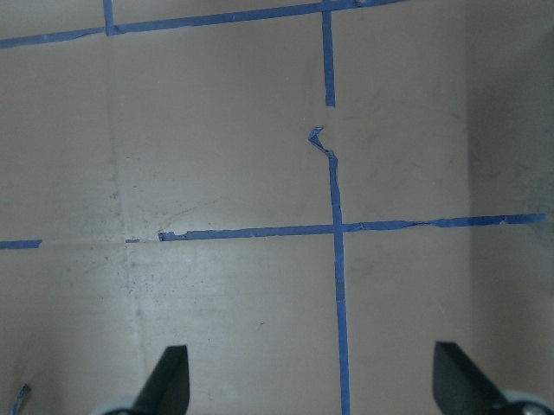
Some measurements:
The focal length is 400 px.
The spot at (405,381) sits 46.3 centimeters from the camera.
The distance between the lens and the spot at (325,196) is 44.8 centimeters.
The camera's distance to the spot at (29,194) comes out to 48.5 centimeters.
The spot at (343,374) lies at a distance from the spot at (325,196) of about 21.2 centimeters.
The camera sees the spot at (205,293) at a depth of 47.6 centimeters.
The spot at (184,65) has a depth from the camera of 44.7 centimeters.
